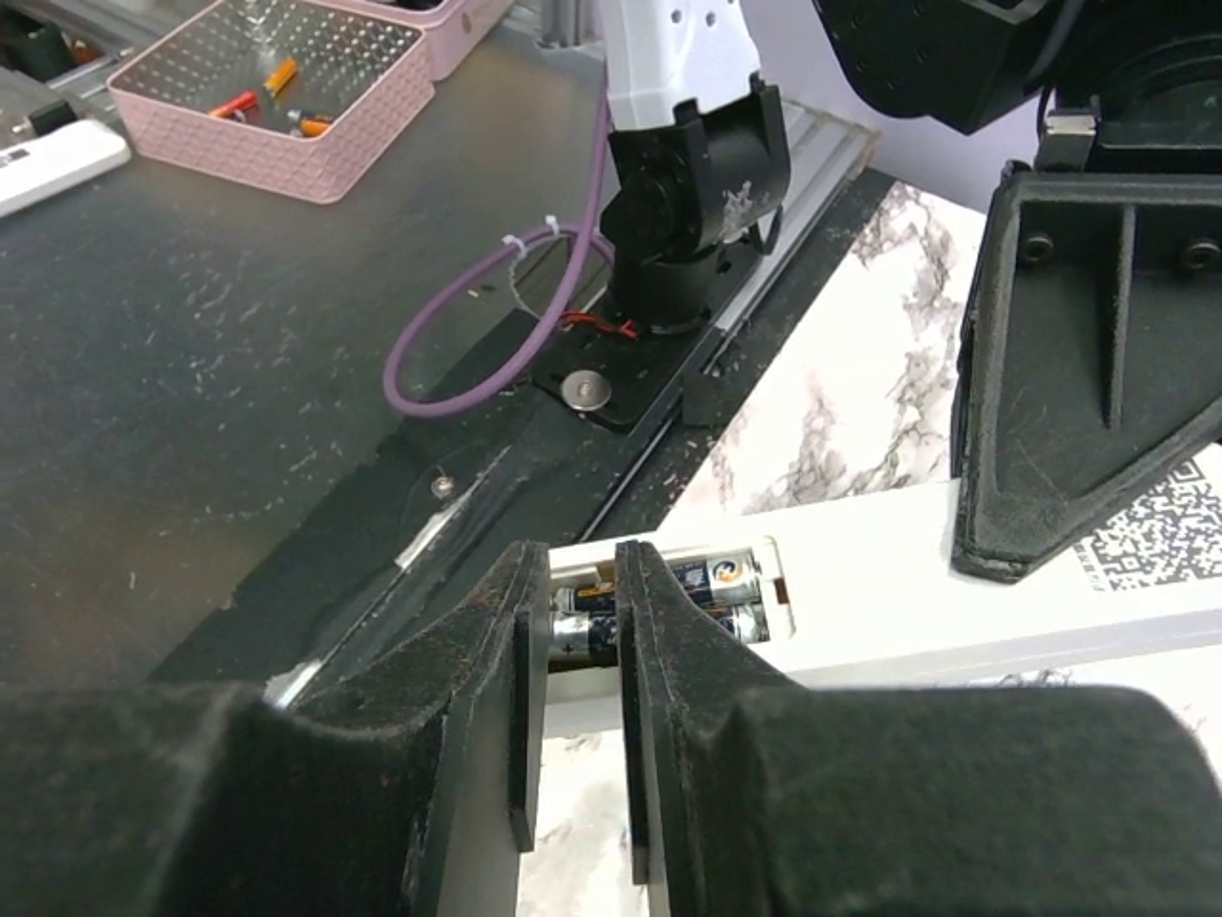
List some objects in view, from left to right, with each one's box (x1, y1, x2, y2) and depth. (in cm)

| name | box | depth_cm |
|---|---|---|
| white power strip | [0, 118, 130, 218] | 51.6 |
| pink plastic basket | [109, 0, 433, 203] | 62.5 |
| orange battery | [210, 90, 258, 118] | 58.5 |
| orange battery | [263, 57, 298, 97] | 61.3 |
| white plastic box | [546, 447, 1222, 736] | 13.7 |
| silver black battery | [550, 604, 769, 667] | 14.5 |
| silver black battery | [554, 583, 617, 615] | 15.1 |
| silver black battery | [670, 550, 762, 608] | 14.7 |

